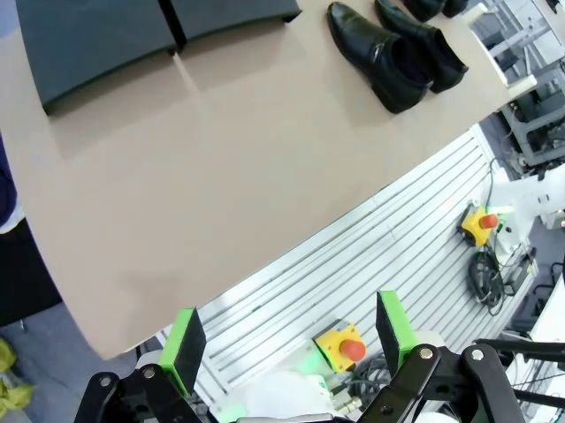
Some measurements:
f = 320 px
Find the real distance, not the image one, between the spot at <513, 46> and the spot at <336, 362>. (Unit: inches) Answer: 103.0 inches.
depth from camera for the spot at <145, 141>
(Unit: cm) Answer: 43.1 centimetres.
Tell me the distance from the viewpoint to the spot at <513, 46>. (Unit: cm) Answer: 178.8 centimetres.
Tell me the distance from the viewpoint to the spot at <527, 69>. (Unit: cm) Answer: 251.0 centimetres.
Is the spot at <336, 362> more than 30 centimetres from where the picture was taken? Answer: Yes.
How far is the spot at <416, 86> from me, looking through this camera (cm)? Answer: 51.6 centimetres.
